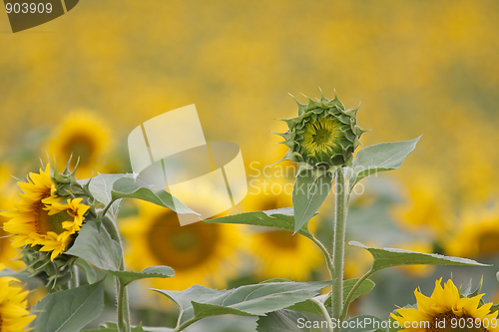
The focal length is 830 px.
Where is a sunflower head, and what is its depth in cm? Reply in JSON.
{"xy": [322, 135], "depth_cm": 81.3}
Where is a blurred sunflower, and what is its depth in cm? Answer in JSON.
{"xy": [181, 247], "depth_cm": 121.9}
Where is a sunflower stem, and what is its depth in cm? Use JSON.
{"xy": [339, 243], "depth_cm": 83.7}
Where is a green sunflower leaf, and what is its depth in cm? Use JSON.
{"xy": [241, 299], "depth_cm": 82.1}
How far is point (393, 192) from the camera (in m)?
1.333
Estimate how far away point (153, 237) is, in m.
1.207
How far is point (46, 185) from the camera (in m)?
0.807
